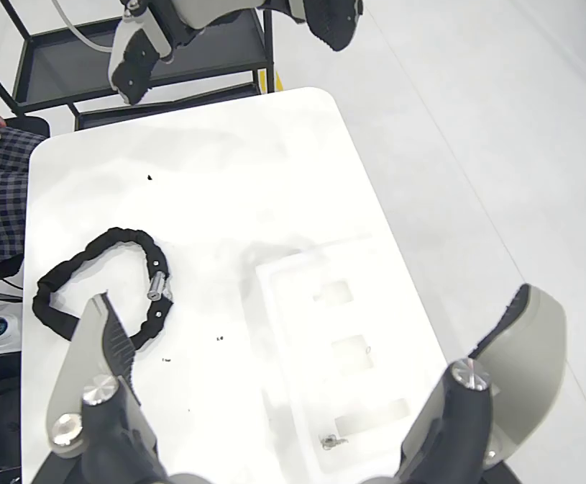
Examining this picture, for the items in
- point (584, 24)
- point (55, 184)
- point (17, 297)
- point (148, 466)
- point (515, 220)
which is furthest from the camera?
point (584, 24)

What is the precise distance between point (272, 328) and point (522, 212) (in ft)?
3.93

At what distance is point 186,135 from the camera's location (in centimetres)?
67.0

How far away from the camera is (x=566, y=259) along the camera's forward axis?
1185 millimetres

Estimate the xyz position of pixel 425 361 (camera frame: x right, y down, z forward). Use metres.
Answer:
(0.173, 0.160, 0.442)

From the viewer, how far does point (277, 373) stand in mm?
468

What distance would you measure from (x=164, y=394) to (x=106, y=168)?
16.51 inches

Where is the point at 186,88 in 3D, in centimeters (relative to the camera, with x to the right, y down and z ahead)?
(-48.2, -67.4, 157.4)

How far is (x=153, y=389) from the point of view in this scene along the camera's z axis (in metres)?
0.46

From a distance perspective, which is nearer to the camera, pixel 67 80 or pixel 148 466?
pixel 148 466

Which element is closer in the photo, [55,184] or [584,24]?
[55,184]

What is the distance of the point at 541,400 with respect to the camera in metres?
0.07

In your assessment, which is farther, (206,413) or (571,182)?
(571,182)

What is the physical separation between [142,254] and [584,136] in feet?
5.94

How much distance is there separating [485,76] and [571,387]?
4.412 ft

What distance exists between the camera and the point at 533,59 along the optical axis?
165.8cm

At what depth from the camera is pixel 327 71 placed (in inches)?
62.43

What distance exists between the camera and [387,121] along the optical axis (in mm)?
1454

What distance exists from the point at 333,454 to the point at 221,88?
145.9 cm

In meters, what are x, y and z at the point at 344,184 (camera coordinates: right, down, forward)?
(0.083, -0.099, 0.606)

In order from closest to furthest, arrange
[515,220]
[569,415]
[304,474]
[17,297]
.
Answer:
1. [304,474]
2. [17,297]
3. [569,415]
4. [515,220]

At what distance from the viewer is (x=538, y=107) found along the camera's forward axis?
4.961 feet
